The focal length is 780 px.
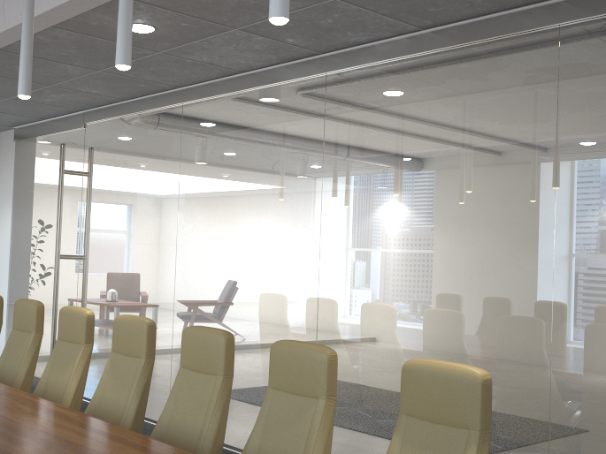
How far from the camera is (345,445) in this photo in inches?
239

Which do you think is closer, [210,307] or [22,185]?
[210,307]

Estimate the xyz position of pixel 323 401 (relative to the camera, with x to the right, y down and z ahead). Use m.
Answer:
(0.10, 0.85, 3.83)

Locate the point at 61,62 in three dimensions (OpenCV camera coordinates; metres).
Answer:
(-2.16, -1.48, 6.89)

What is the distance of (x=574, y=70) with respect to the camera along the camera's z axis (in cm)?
492

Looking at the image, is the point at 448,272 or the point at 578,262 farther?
the point at 448,272

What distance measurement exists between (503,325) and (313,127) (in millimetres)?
2317

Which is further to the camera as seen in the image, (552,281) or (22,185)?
(22,185)

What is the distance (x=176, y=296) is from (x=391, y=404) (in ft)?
9.22

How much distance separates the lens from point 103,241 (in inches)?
348

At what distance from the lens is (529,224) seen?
5077mm

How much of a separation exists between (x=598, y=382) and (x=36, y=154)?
782cm

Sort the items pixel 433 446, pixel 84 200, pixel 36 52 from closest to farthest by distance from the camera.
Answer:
pixel 433 446
pixel 36 52
pixel 84 200

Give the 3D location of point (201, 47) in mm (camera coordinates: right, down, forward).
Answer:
(-821, -1453, 6286)

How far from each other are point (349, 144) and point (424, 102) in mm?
752

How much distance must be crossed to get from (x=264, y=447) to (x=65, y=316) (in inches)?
93.9

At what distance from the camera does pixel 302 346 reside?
156 inches

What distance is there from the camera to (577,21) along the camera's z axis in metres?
4.93

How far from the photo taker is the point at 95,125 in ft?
29.9

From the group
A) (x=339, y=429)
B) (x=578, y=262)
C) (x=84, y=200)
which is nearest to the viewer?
(x=578, y=262)

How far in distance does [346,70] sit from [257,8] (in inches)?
47.9

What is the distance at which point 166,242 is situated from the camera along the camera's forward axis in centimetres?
792

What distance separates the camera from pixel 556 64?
5.01m
